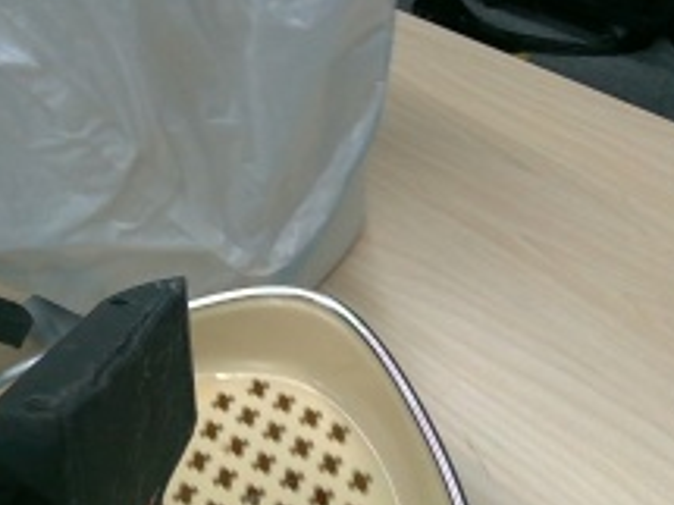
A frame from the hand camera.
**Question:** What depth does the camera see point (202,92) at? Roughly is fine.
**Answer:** 26 centimetres

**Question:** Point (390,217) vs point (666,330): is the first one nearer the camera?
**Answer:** No

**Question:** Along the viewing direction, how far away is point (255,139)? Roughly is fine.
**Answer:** 28 centimetres

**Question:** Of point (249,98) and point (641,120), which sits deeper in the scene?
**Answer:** Point (641,120)

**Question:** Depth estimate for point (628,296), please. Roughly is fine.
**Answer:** 37 centimetres

